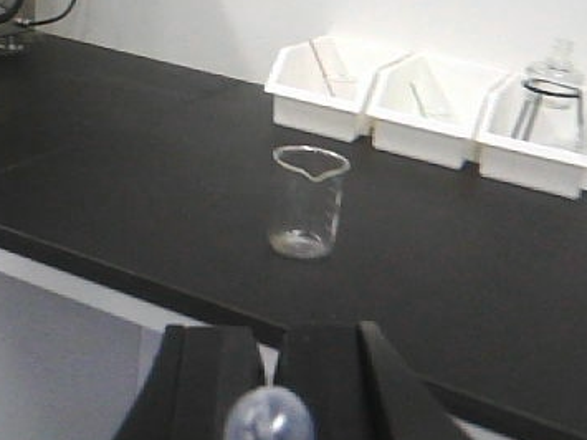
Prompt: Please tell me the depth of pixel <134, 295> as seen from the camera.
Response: 29.6 inches

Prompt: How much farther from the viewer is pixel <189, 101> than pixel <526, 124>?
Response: 6.8 inches

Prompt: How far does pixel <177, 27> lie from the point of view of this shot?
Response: 58.0 inches

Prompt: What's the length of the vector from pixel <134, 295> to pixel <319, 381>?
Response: 26.1 inches

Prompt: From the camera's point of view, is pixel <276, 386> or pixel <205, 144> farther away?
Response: pixel <205, 144>

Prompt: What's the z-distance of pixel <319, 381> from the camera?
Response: 4.2 inches

